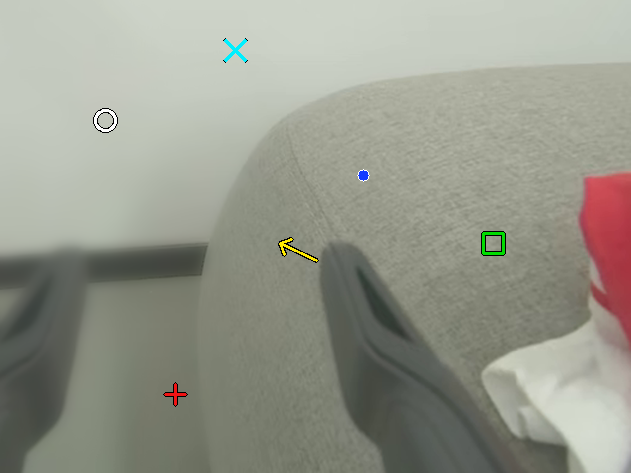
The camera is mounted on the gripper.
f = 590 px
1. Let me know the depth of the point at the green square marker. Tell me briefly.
Roughly 0.223 meters.
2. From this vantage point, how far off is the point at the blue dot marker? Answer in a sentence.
Its depth is about 0.270 meters.
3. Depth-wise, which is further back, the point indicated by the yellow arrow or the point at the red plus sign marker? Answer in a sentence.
The point at the red plus sign marker is deeper.
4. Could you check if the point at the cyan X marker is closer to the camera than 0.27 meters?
no
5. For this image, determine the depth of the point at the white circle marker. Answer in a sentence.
It's about 0.581 meters away.
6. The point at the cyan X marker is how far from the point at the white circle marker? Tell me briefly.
approx 0.147 meters
